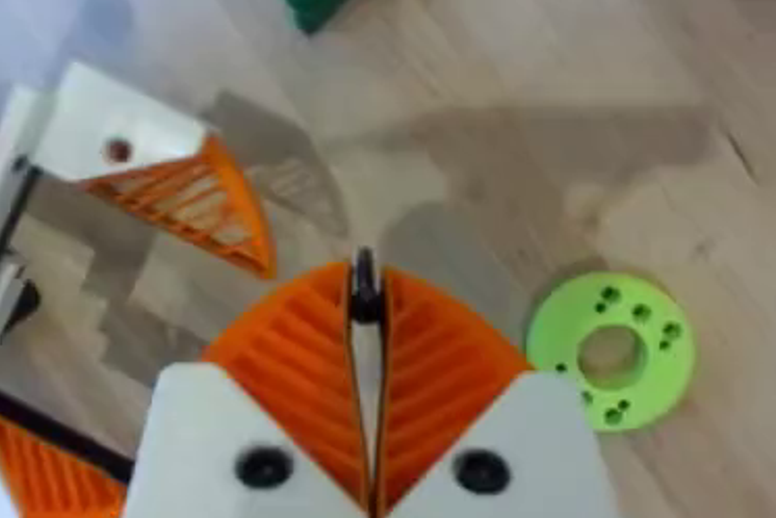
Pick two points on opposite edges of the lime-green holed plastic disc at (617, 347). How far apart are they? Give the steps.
True size ≈ 9.3 cm
Edges: (559, 287), (675, 407)
Size in the image = √((675 - 559)² + (407 - 287)²) = 167 px
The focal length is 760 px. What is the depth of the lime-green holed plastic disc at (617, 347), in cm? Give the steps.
Depth = focal length · true size / size in the image = 760 · 9.3 / 167 = 42.3 cm
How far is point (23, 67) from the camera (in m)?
0.45
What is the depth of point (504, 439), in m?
0.14
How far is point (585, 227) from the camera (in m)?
0.43
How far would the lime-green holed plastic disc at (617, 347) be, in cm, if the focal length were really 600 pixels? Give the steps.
Depth = focal length · true size / size in the image = 600 · 9.3 / 167 = 33.4 cm
